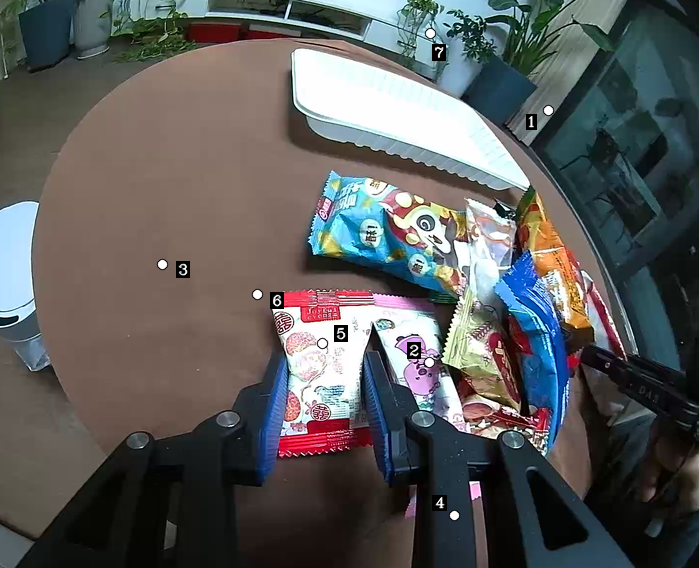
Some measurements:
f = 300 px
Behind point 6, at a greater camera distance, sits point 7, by 119.6 centimetres.
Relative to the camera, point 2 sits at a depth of 13.8 centimetres.
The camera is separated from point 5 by 12.7 centimetres.
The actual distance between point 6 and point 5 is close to 5.0 centimetres.
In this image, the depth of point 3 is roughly 14.2 centimetres.
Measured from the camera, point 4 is 4.5 centimetres away.
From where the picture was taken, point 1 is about 173.8 centimetres away.
